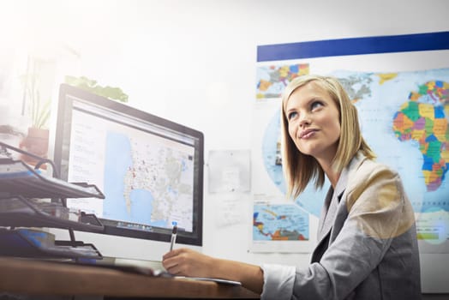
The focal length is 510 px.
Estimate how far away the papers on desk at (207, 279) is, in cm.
90.0
